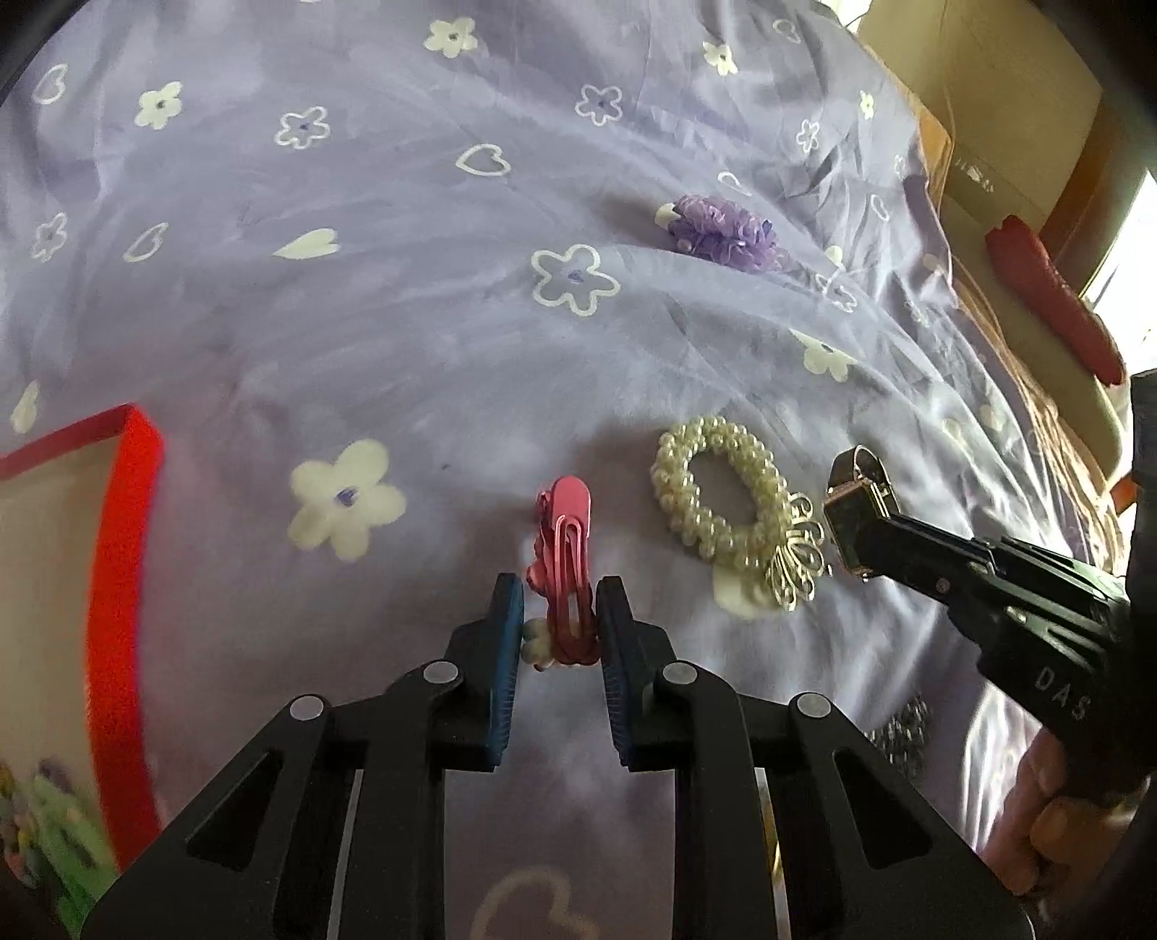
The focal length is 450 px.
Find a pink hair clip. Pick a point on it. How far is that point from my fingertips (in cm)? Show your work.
Where the fingertips would meet: at (557, 592), depth ≈ 13.1 cm
Pink hair clip: at (568, 557), depth ≈ 12.8 cm
Forward = object depth - fingertip depth = 12.8 - 13.1 = -0.3 cm
Right of the fingertips ≈ 0.3 cm
Down from the fingertips ≈ -1.1 cm
Distance = √(forward² + right² + down²) = √((-0.3)² + 0.3² + (-1.1)²) = 1.2 cm
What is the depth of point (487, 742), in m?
0.067
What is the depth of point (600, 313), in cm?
19.8
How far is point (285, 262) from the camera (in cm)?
18.1
